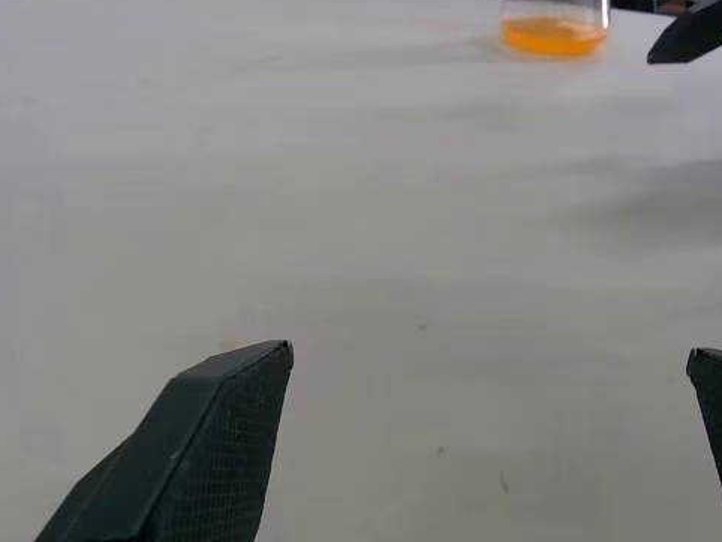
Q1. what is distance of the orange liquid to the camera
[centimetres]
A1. 48.8 centimeters

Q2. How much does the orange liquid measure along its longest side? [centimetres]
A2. 8.8 centimeters

